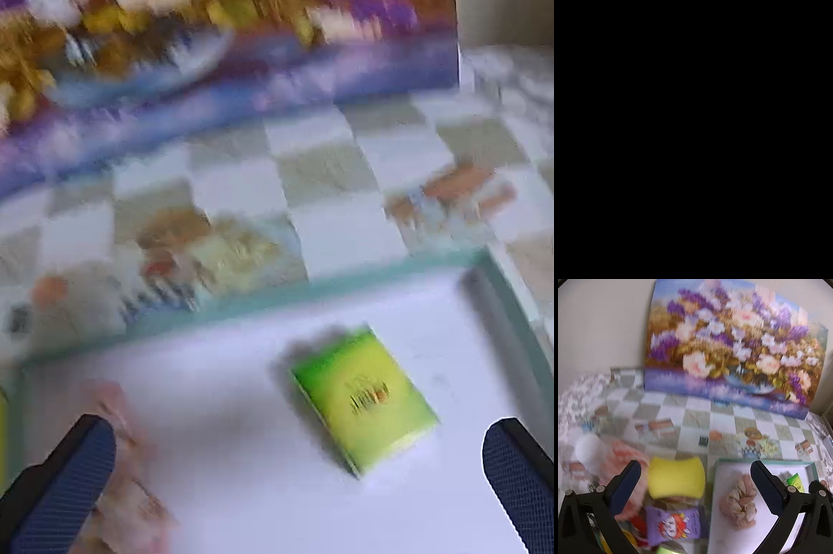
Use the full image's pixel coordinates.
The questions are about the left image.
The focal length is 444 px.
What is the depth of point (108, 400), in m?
0.217
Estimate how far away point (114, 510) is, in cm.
18.3
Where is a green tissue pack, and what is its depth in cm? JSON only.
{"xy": [361, 401], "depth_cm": 20.2}
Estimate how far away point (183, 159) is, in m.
0.345
